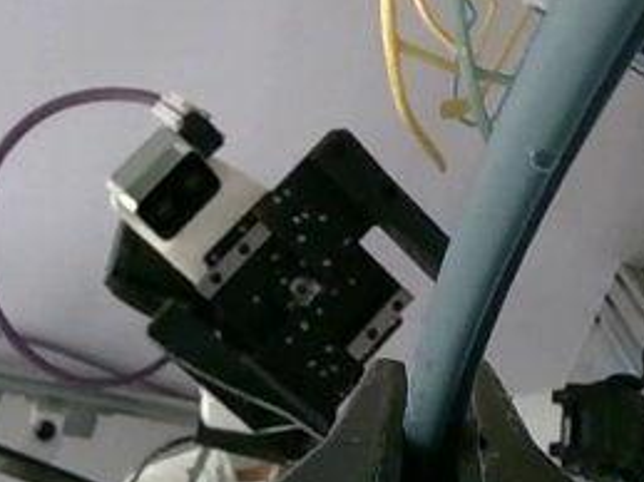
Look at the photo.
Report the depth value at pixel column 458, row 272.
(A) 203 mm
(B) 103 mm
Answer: B
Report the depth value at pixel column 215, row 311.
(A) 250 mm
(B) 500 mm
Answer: B
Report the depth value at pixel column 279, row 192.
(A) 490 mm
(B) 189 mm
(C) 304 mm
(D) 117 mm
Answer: A
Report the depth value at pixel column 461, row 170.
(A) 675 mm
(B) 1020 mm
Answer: B
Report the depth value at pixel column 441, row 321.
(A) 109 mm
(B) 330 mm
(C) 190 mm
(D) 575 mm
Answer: A
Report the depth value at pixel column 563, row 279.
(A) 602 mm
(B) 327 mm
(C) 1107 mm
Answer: C
